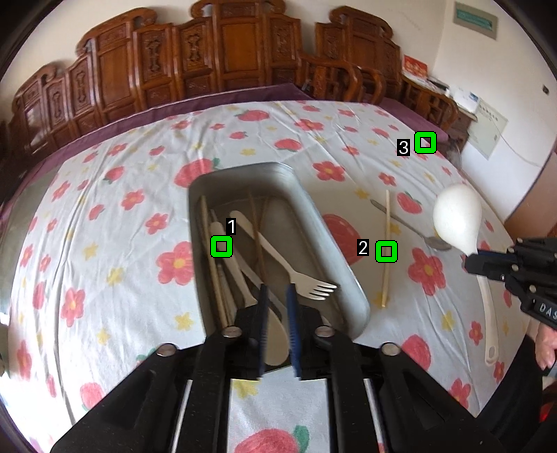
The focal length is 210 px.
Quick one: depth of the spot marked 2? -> approximately 244 millimeters
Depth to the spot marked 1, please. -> approximately 215 millimeters
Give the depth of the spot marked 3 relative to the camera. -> approximately 483 millimeters
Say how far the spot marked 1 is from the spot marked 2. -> approximately 197 millimeters
